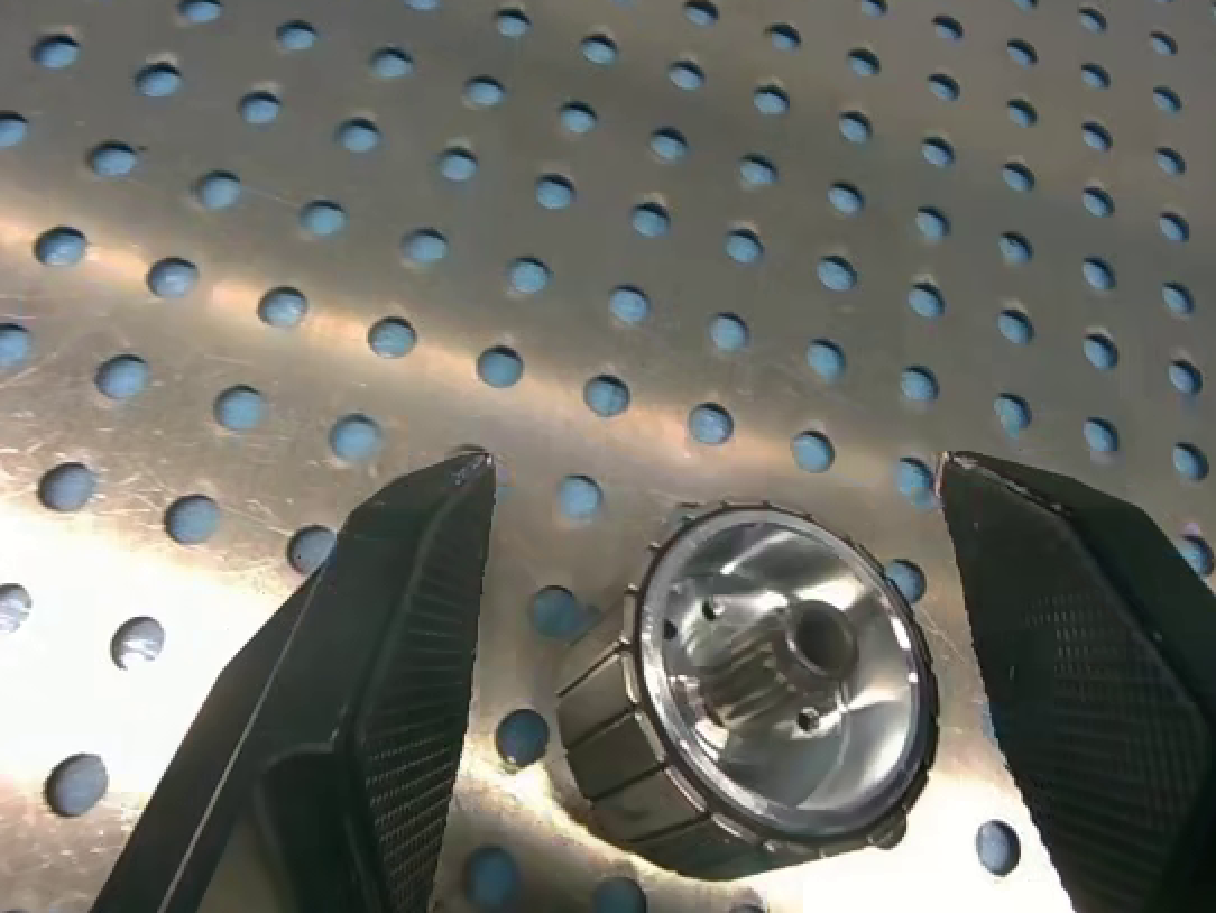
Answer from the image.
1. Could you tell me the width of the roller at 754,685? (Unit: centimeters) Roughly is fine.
5 cm
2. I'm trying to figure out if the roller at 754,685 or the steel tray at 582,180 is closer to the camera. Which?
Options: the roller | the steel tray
the roller
